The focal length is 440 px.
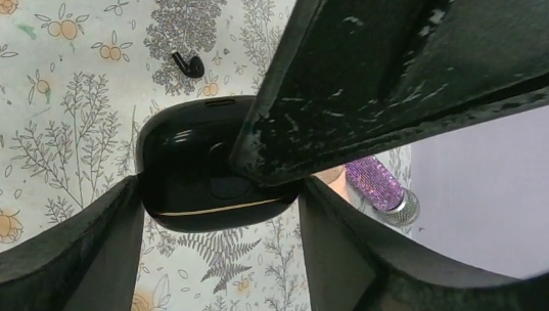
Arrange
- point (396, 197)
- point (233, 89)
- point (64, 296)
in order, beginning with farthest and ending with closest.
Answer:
point (396, 197) → point (233, 89) → point (64, 296)

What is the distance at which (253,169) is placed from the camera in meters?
0.104

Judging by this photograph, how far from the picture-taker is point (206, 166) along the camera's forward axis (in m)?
0.128

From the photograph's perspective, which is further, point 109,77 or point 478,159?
point 478,159

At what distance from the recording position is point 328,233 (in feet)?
0.349

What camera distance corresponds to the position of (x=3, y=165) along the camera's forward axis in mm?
252

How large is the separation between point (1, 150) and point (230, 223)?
7.38 inches

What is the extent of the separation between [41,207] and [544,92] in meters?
0.275

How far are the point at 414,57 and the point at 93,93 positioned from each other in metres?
0.256

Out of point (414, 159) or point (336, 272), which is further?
point (414, 159)

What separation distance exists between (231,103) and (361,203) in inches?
17.84

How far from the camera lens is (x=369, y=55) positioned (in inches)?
3.52

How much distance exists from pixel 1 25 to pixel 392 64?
0.827 feet

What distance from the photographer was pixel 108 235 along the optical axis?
9.8cm

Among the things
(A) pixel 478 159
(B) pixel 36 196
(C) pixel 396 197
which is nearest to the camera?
(B) pixel 36 196

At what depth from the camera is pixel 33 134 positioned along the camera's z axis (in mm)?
265

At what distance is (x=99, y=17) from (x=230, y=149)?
0.723 feet

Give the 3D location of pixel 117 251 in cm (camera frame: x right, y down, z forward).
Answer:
(-3.8, 2.3, 10.5)

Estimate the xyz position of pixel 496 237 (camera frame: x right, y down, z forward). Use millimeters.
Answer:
(290, 108, 626)

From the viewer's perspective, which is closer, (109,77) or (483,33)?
(483,33)

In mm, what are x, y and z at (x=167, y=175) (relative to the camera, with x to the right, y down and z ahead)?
(-31, 6, 127)

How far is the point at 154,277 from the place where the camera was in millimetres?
340

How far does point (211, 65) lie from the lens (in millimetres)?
374
